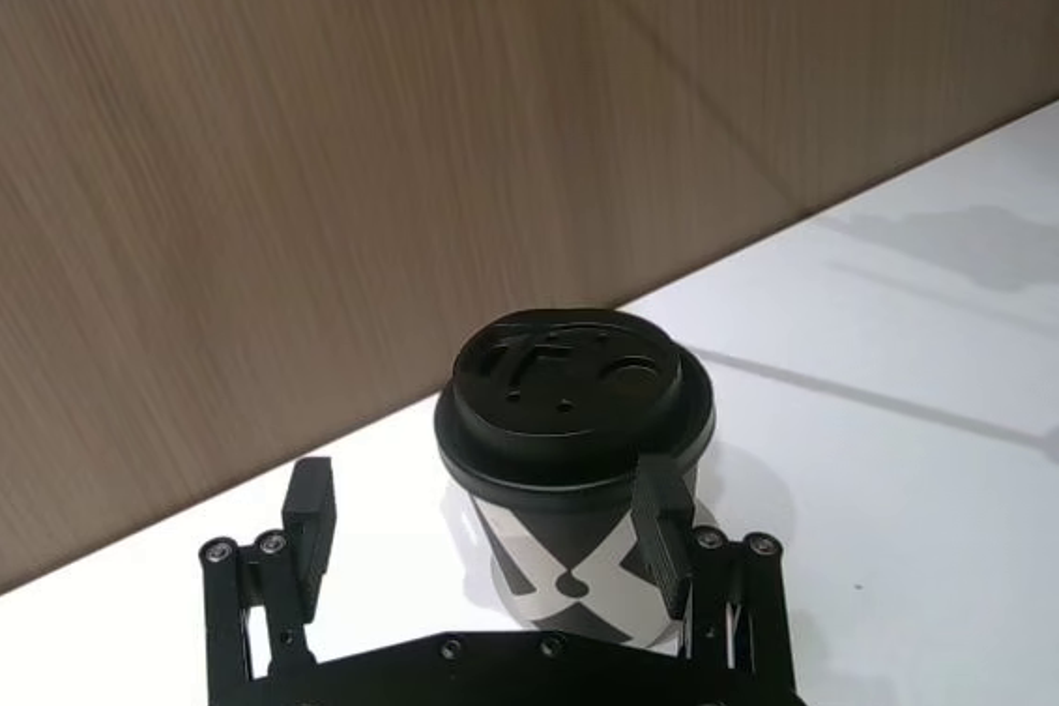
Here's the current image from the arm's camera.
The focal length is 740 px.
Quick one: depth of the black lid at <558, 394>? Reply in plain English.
Estimated at 21.4 centimeters.
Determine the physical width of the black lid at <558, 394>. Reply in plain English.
I'd say 8.1 centimeters.
